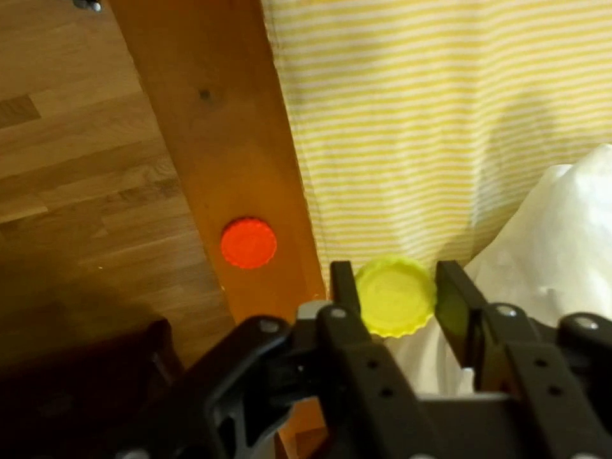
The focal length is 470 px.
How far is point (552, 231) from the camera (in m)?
0.306
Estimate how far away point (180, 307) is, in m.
1.435
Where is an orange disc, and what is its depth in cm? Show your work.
Position in the image: (250, 240)
Edges: (220, 243), (276, 243)
Span in the image = 276 − 220 = 56 px
True span ≈ 3.2 cm
Depth = focal length × true span ÷ span in the image = 470 × 3.2 ÷ 56 = 26.9 cm
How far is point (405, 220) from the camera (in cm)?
41.2
